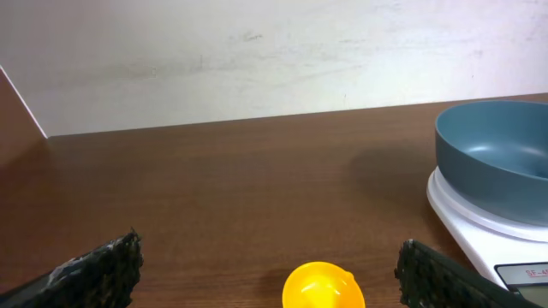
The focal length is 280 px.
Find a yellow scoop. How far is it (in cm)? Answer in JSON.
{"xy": [320, 287], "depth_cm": 23.5}
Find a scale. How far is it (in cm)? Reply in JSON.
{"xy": [503, 244], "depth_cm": 25.6}
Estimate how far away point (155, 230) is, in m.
0.35
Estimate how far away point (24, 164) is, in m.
0.54
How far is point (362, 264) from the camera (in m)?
0.28
